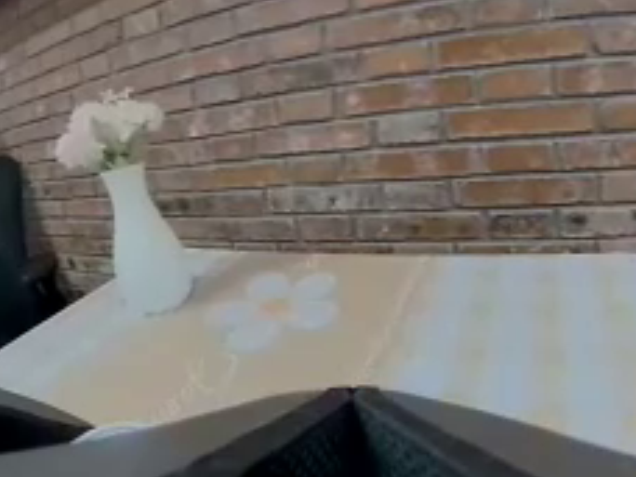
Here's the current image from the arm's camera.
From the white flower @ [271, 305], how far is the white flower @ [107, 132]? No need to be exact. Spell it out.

Two hundred ninety-seven millimetres.

